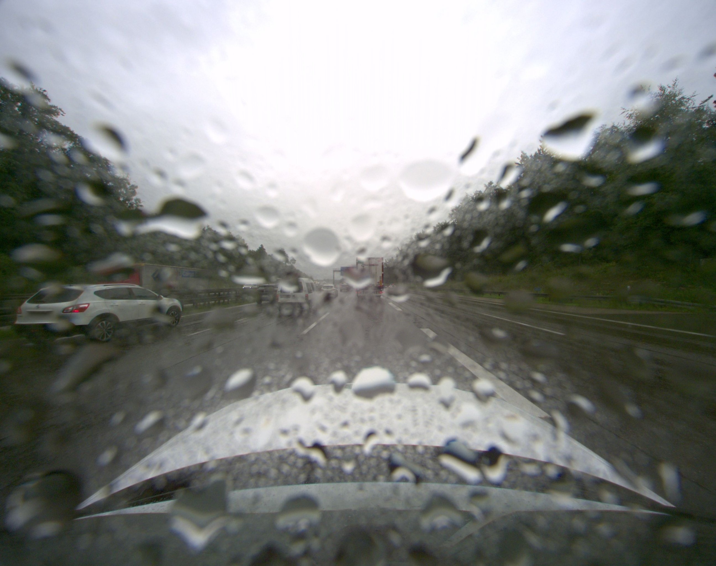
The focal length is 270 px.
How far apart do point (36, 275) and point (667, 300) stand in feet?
186

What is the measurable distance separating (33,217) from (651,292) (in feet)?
196

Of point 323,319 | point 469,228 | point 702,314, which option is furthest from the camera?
point 469,228

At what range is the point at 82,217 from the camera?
46.8 m

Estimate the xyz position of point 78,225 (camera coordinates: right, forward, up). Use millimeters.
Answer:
(-46091, 43417, 8877)

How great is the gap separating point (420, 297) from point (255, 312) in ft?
52.5

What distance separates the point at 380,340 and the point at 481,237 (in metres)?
32.2

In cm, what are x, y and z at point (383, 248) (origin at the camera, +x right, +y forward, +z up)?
(193, 2533, 306)

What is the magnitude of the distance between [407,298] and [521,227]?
21.6 metres

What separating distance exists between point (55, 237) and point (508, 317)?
58.5m

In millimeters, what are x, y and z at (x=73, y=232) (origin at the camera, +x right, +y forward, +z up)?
(-42350, 39174, 7051)

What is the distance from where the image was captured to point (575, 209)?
2587cm

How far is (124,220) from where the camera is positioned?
56074 millimetres

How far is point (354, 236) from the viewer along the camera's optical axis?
25.1 m

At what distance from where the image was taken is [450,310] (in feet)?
48.7

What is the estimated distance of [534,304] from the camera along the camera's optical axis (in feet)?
62.2

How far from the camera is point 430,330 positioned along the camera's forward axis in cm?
858

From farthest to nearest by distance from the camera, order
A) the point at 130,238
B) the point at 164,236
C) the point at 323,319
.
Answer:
the point at 164,236 → the point at 130,238 → the point at 323,319

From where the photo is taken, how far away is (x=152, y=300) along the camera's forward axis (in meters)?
8.94

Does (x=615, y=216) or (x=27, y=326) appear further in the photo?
(x=615, y=216)

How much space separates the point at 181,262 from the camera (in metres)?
68.7

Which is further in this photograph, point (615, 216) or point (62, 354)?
point (615, 216)
